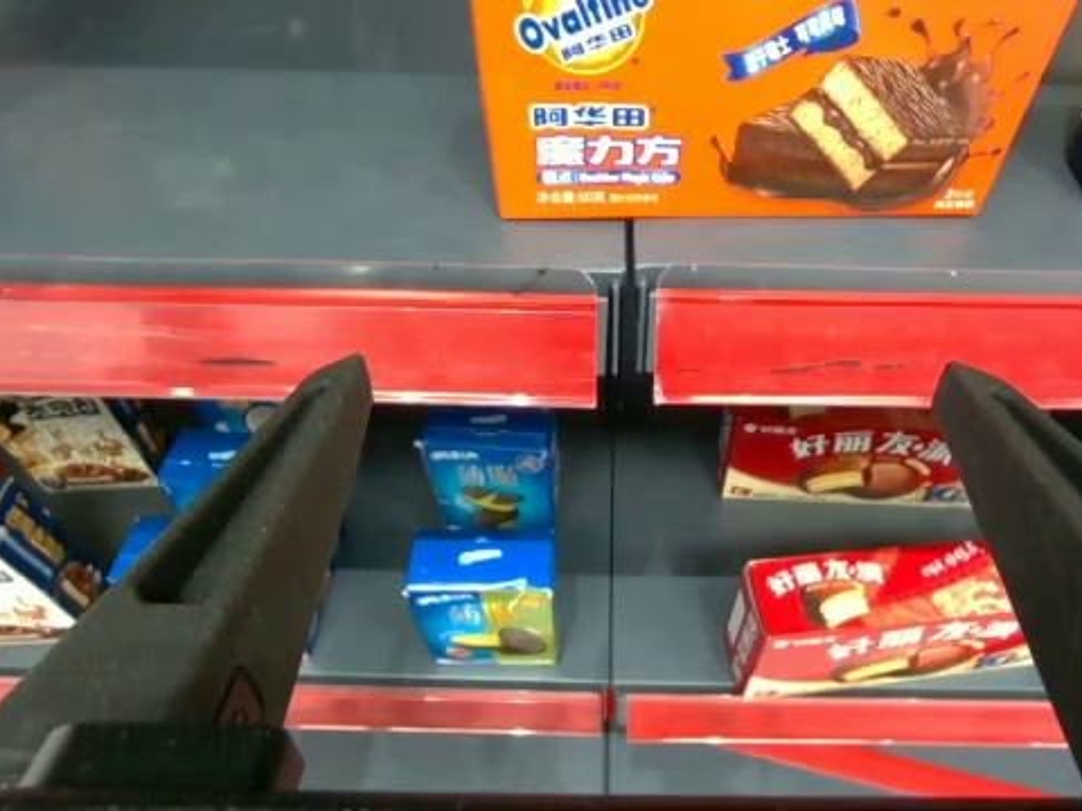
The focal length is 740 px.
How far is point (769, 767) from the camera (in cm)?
62.5
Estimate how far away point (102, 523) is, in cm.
60.9
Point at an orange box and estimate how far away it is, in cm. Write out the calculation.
Position in the image: (681, 109)
Edge pixels: (485, 109), (1024, 109)
Apparent size = 1024 − 485 = 539 px
Real size ≈ 17.0 cm
Depth = focal length × real size ÷ apparent size = 740 × 17.0 ÷ 539 = 23.3 cm
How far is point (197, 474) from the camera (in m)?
0.528
